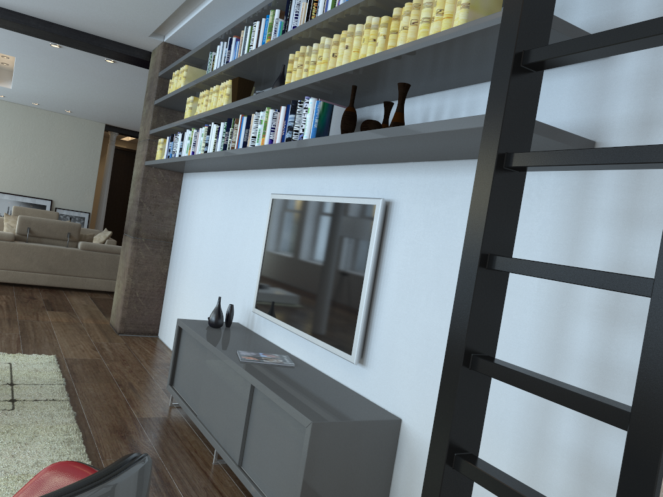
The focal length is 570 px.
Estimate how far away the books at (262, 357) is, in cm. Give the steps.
Edges: (238, 356), (292, 361)
Real size ≈ 30.4 cm
Apparent size = √((292 - 238)² + (361 - 356)²) = 54 px
Depth = focal length × real size / apparent size = 570 × 30.4 / 54 = 320.9 cm
